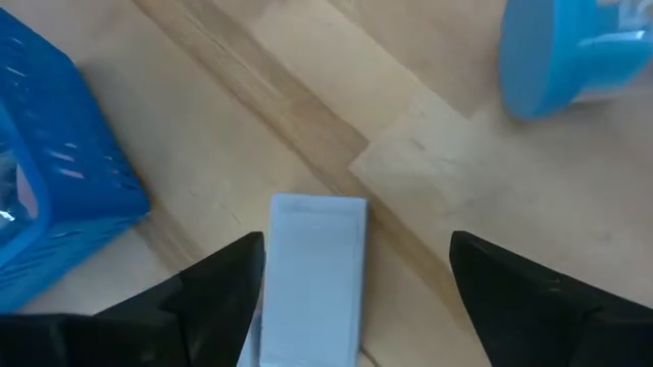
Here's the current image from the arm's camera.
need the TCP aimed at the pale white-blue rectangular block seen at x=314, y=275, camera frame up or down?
down

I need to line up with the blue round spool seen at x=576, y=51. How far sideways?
0.055 m to the right

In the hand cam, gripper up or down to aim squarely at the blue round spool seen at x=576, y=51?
up

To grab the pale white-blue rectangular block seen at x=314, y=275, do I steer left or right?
left

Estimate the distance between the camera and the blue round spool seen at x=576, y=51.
0.085 m

